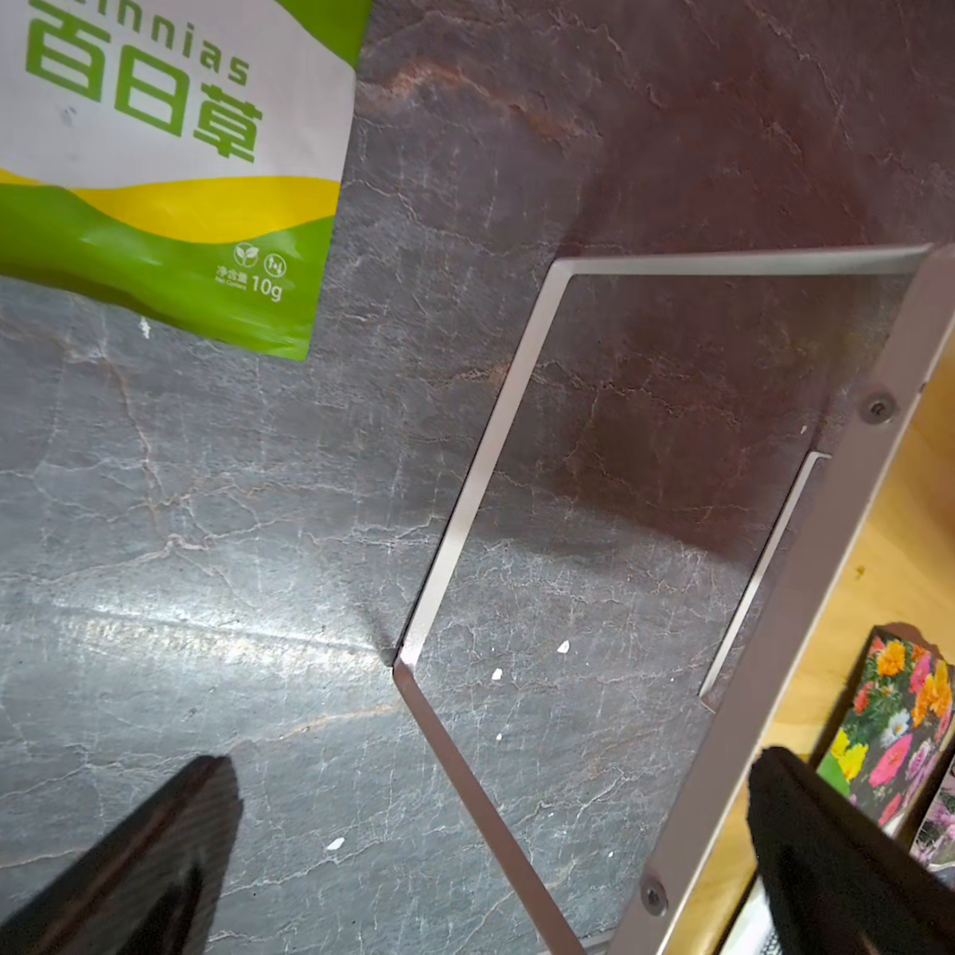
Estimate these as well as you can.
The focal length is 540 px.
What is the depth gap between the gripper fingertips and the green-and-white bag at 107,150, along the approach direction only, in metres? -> Approximately 0.117 metres.
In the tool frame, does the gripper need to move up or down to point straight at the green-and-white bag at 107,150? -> The gripper should go up.
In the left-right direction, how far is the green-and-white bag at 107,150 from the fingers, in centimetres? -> That's 11.2 centimetres to the left.
